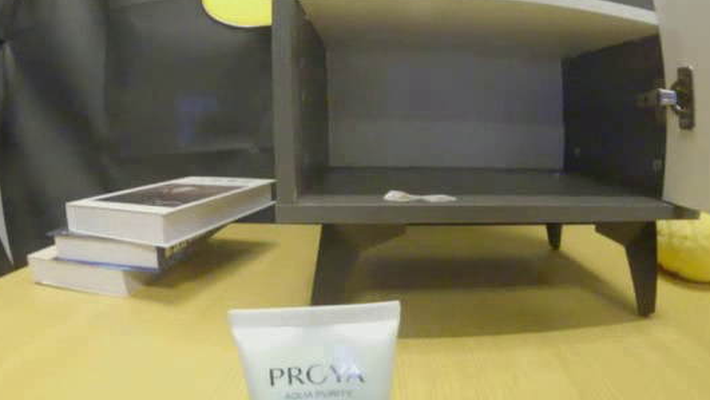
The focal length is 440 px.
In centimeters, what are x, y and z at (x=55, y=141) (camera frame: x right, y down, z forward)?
(-26.9, -6.4, 31.5)

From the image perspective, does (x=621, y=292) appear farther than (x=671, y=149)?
Yes

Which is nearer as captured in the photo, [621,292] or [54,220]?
[621,292]

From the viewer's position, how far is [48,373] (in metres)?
0.11

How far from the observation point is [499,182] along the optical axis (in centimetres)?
18.1

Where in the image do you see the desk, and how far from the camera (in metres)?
(2, 381), 0.096 metres

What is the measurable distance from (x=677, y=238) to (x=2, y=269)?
0.50m

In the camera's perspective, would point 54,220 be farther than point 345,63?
Yes

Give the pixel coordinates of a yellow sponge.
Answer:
(707, 248)

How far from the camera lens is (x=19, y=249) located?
326 mm

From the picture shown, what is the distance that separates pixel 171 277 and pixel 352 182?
0.11 m

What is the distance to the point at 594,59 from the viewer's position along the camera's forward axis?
0.18 m

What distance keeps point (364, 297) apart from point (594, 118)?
157mm

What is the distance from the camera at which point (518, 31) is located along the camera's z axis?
16.1cm

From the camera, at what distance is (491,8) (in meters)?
0.13

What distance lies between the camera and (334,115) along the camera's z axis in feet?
0.76

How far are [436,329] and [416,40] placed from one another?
149mm

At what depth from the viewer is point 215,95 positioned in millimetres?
321

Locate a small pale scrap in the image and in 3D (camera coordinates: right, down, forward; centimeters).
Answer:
(432, 198), at (2.6, -0.1, 14.2)

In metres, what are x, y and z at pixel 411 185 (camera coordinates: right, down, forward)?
(0.023, -0.007, 0.171)
